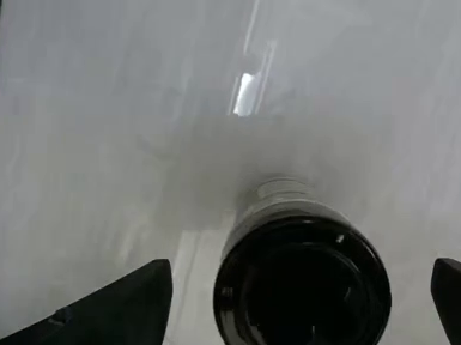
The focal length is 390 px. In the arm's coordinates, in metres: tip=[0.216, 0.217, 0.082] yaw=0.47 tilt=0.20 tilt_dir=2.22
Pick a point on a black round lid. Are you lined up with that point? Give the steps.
Black round lid: pixel (302, 303)
Going straight down, the gripper lands at: (313, 280)
Offset right in the picture ~ -0.003 m
Offset up in the picture ~ 0.000 m
Picture right, in the arm's axes = (cos(yaw), sin(yaw)) = (cos(0.47), sin(0.47)) = (0.892, 0.453)
Picture up, in the arm's axes = (-sin(yaw), cos(yaw)) = (-0.453, 0.892)
Move = offset right * picture right + offset up * picture up = -0.003 * (0.892, 0.453) + 0.000 * (-0.453, 0.892) = (-0.003, -0.001) m
Target = tip + move = (0.216, 0.217) + (-0.003, -0.001) = (0.213, 0.216) m
Distance to move = sqrt((-0.003)**2 + (-0.001)**2) = 0.003 m
Lined up (within 0.02 m)? 0.003 < 0.02, so yes
